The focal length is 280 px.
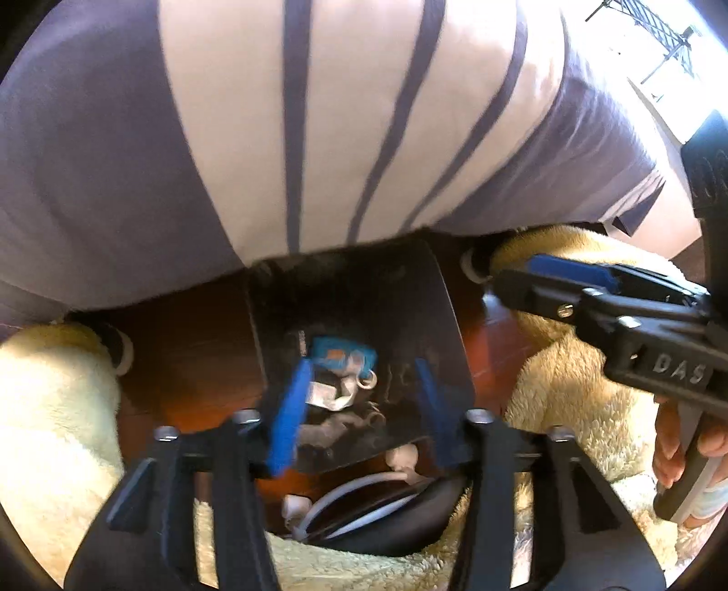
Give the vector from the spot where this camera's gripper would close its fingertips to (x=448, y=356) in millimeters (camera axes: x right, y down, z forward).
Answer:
(86, 30, 144)

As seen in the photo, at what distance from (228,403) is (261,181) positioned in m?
0.377

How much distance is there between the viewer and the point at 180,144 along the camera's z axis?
88 mm

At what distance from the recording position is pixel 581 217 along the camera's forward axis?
1.112ft

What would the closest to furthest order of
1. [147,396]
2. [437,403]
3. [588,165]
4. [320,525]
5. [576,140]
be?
[437,403], [576,140], [588,165], [320,525], [147,396]

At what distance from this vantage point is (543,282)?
3.99 inches

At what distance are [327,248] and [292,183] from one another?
0.354 feet

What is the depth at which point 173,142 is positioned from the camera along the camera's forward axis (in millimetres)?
84

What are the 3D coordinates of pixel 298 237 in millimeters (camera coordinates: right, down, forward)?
(-53, -44, 215)

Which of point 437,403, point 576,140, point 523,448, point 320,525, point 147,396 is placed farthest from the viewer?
point 147,396

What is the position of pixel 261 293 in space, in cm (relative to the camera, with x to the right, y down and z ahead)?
(-9.3, 0.0, 24.2)

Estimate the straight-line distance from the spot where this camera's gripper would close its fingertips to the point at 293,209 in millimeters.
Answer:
109

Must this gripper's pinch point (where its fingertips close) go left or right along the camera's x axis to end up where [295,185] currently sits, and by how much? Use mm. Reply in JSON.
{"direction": "left", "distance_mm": 39}

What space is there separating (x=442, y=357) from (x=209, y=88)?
0.287m

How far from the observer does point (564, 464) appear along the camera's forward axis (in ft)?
0.165

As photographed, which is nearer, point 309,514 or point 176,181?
point 176,181

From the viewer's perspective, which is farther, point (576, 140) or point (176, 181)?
point (576, 140)

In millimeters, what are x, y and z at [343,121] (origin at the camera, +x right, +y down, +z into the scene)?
(-10, -80, 113)

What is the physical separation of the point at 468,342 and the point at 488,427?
1.663 feet

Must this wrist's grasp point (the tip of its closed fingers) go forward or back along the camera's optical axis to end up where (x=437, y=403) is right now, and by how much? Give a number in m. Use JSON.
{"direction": "back", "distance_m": 0.041}

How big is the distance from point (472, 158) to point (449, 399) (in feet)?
0.498

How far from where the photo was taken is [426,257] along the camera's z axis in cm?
29.7

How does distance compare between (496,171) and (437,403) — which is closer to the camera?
(437,403)

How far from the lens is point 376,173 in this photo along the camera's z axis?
0.162 meters

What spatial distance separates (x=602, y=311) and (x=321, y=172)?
14.8 centimetres

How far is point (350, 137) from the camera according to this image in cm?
12.5

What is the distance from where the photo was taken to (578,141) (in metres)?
0.147
